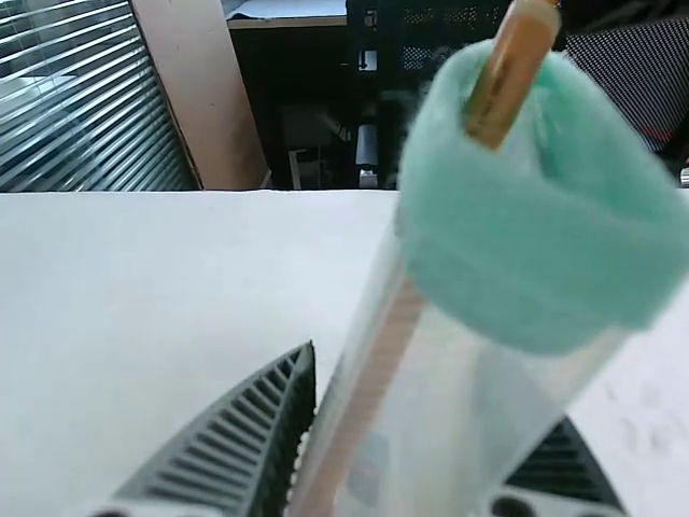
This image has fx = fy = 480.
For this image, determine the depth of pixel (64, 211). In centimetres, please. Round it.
Close to 48 cm.

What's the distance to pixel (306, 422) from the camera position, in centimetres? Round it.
Around 12 cm.

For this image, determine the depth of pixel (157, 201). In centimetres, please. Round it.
About 48 cm.

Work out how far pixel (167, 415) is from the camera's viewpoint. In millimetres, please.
Pixel (167, 415) sits about 276 mm away.

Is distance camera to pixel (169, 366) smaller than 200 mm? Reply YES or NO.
NO.

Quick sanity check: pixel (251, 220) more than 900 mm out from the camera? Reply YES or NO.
NO.

